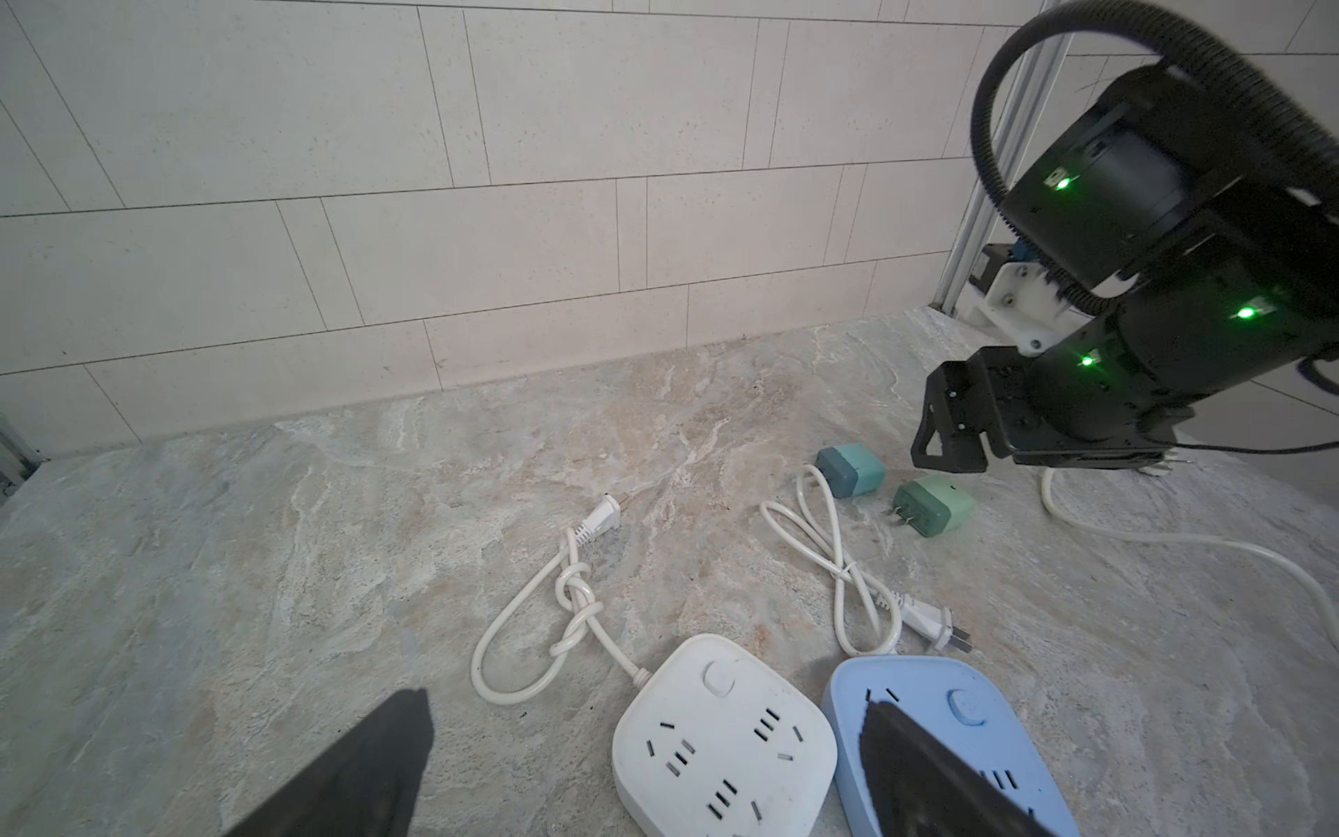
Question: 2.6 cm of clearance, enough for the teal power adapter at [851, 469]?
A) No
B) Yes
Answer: A) No

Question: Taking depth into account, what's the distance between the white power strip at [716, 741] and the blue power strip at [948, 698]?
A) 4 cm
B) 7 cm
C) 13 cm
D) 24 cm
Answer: C) 13 cm

